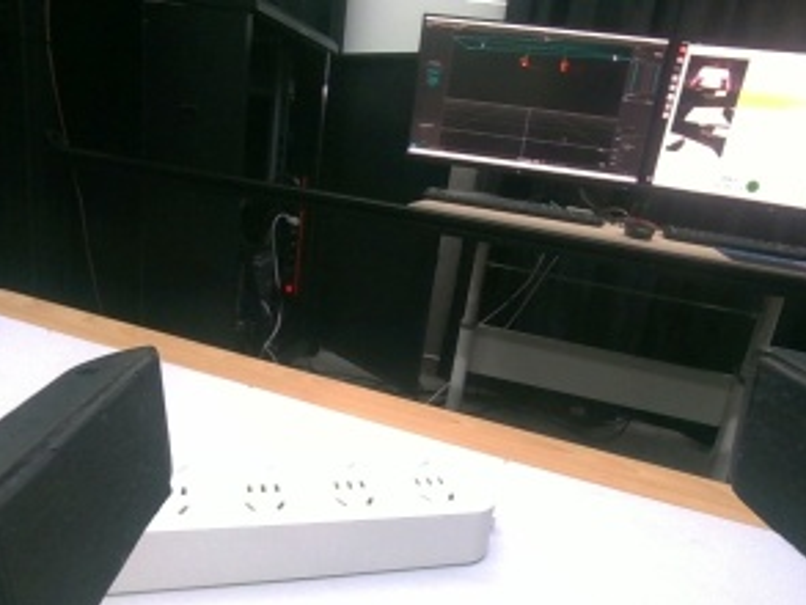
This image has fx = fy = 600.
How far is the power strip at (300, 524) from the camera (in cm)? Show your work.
True size ≈ 5.1 cm
Edges: (296, 468), (304, 575)
Size in pixels = sqrt((304 - 296)^2 + (575 - 468)^2) = 107 px
Distance = focal length * true size / size in pixels = 600 * 5.1 / 107 = 28.6 cm
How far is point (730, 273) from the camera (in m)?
1.073
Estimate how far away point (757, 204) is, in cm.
152.2
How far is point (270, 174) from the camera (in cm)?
214.3
